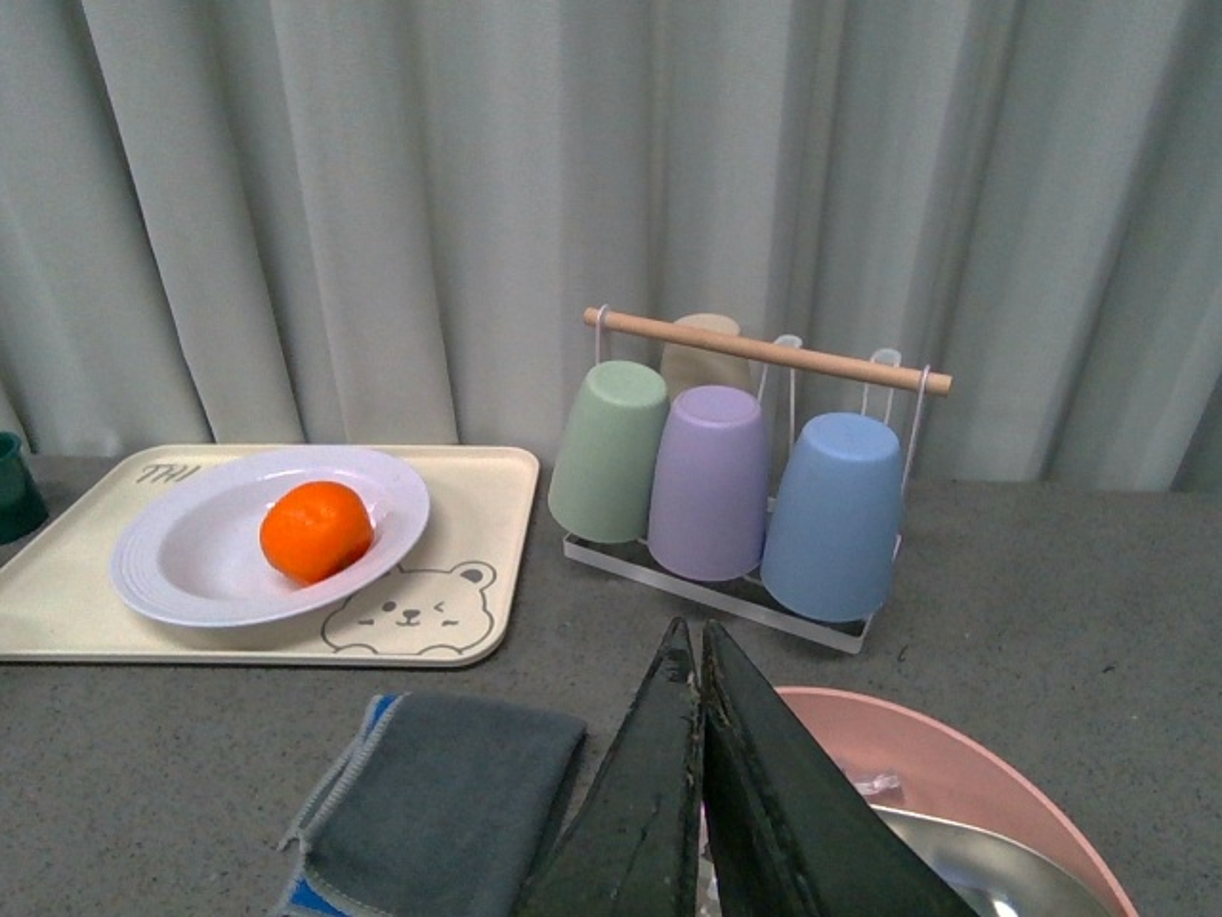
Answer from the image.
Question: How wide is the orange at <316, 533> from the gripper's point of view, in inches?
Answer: It's about 3.0 inches across.

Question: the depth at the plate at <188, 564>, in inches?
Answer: That's 22.3 inches.

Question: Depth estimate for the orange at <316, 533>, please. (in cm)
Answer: 53.0 centimeters or so.

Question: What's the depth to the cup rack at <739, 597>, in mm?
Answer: Depth: 528 millimeters.

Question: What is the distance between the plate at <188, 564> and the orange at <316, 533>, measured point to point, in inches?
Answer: roughly 4.7 inches

